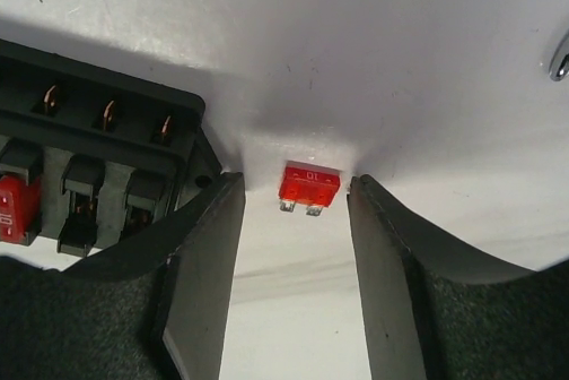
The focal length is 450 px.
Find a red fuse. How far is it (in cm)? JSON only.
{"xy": [309, 188], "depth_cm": 15.0}
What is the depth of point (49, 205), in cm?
11.8
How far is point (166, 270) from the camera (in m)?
0.070
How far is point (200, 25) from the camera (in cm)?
12.1
